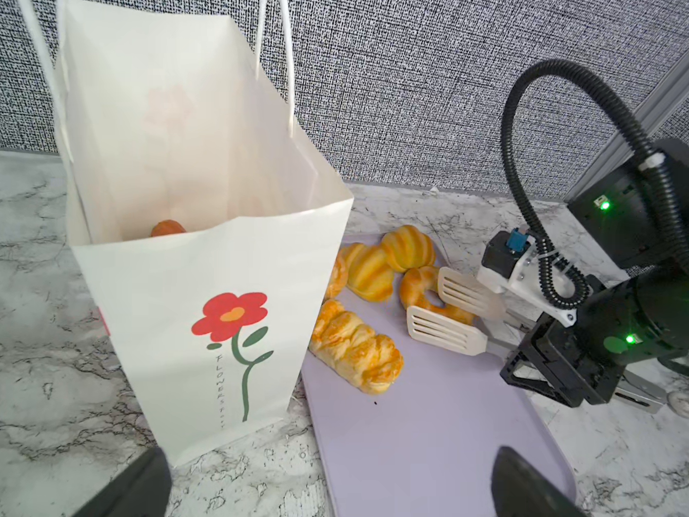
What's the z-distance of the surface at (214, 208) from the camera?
Around 373 millimeters.

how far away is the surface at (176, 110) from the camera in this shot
Around 279 millimeters.

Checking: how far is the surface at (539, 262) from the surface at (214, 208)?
Around 326 millimeters.

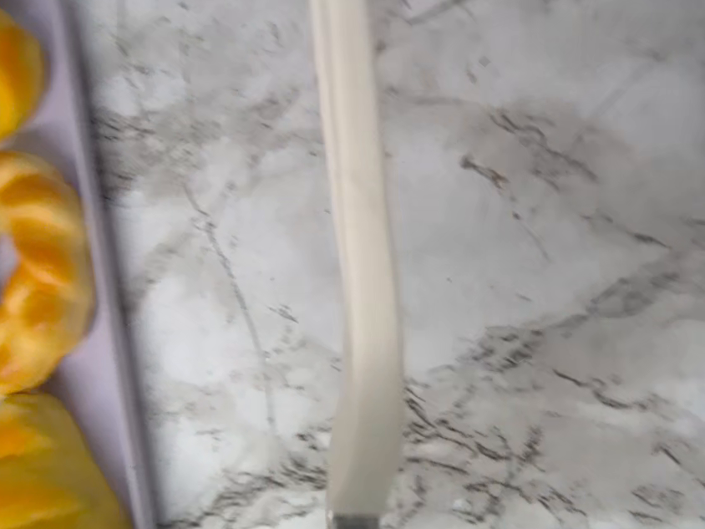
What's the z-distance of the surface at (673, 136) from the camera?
Around 187 millimeters.

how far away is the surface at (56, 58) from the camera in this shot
Around 286 millimeters.

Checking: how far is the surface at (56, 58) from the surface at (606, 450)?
Around 293 millimeters.

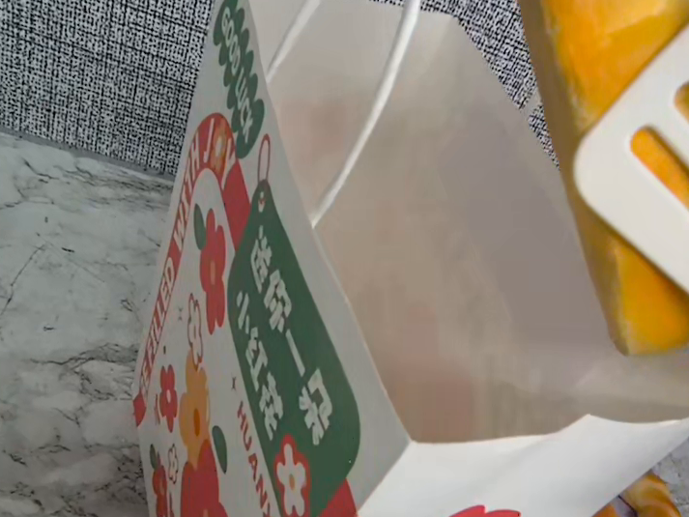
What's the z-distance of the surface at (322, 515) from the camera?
Around 175 millimeters.

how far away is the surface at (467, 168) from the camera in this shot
Around 300 millimeters.

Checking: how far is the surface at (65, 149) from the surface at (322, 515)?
Around 467 millimeters.

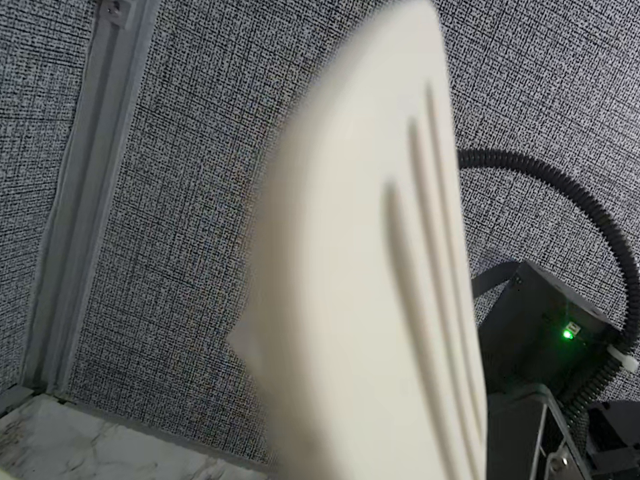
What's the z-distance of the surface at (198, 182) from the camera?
Around 614 millimeters.

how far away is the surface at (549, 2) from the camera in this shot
Around 475 millimeters.

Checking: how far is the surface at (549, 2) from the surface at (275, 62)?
Around 321 millimeters.

